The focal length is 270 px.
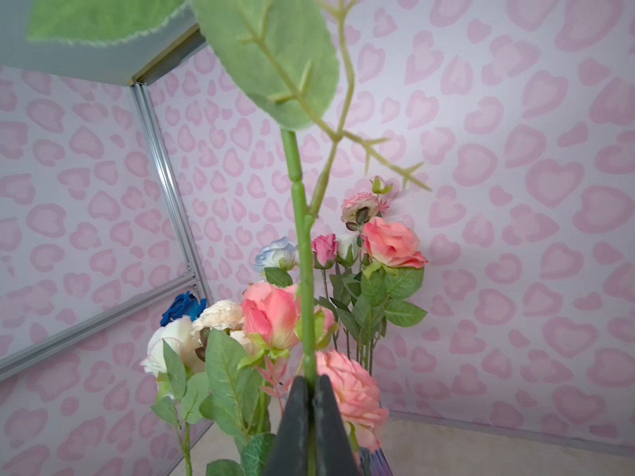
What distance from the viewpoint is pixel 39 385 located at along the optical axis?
524 millimetres

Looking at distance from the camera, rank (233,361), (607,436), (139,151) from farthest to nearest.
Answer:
(139,151)
(607,436)
(233,361)

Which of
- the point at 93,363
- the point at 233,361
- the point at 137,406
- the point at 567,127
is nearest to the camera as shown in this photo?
the point at 233,361

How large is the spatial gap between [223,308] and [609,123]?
613 millimetres

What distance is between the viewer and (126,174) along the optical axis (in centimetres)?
72.4

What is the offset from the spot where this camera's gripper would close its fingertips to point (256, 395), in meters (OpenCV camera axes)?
(-0.049, 0.080, 0.140)

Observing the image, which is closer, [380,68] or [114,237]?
[380,68]

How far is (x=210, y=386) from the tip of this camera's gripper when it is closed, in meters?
0.18

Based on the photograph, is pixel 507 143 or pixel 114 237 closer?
pixel 507 143

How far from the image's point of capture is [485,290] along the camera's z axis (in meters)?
0.54

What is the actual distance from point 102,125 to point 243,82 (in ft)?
2.85

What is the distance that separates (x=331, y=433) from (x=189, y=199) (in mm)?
867

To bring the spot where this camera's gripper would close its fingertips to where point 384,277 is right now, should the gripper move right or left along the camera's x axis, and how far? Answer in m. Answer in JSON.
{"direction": "right", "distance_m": 0.094}

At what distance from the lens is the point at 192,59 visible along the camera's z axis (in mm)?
702

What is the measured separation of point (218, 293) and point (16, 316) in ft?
1.47

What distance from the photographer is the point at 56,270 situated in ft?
1.87

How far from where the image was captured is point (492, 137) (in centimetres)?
48.3

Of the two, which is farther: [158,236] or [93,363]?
[158,236]

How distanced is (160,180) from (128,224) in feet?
0.54

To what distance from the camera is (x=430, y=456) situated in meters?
0.54

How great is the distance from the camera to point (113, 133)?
70.7 cm

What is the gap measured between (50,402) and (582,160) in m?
1.08

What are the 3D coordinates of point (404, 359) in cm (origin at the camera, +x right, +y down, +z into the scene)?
(20.6, 27.0, 64.1)

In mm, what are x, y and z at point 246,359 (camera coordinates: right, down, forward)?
(-64, 103, 239)

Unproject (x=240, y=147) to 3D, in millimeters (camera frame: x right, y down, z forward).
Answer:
(-206, -226, 704)

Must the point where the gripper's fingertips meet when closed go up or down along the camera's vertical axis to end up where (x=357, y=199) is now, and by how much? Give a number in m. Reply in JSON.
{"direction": "up", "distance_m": 0.119}

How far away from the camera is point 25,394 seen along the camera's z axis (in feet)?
1.66
